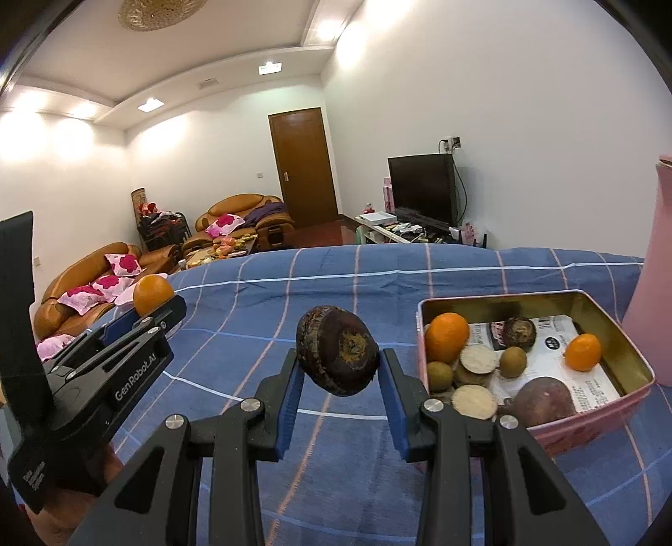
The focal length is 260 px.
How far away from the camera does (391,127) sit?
6.458 feet

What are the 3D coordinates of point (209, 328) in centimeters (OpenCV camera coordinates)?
(-18.2, 5.5, 33.1)

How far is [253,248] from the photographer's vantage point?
2168 mm

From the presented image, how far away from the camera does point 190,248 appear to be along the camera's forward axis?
2948mm

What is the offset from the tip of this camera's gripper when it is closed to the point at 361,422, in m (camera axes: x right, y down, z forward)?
(0.016, 0.064, 0.047)

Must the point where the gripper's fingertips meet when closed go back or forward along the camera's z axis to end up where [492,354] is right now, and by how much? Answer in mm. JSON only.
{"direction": "forward", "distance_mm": 44}

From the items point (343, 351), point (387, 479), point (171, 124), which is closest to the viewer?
point (343, 351)

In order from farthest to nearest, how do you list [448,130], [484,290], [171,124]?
[171,124]
[448,130]
[484,290]

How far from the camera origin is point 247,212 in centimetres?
353.6

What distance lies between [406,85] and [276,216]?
229.0cm

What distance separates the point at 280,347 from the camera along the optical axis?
276mm

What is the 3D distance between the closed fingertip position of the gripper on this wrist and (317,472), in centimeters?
8.8

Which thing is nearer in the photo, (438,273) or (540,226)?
(438,273)

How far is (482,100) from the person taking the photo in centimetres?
93.3

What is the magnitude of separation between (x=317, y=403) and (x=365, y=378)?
0.363ft

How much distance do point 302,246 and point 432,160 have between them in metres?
2.317

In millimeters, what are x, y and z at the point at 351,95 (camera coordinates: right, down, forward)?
(161, -2366, 2512)

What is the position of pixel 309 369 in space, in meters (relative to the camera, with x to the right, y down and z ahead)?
(-0.012, 0.033, 0.102)

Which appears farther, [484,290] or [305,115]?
[305,115]

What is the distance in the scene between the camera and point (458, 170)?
1366 millimetres

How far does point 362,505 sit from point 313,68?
4.770 m

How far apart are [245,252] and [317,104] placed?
3.319 metres

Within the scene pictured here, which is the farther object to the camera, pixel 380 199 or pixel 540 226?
pixel 380 199

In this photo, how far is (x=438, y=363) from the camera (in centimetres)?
18.8

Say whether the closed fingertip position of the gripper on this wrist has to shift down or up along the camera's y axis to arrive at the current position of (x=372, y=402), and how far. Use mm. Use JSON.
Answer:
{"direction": "down", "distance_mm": 54}

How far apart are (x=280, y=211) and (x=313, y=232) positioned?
0.757 metres

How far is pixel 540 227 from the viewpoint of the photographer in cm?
90.6
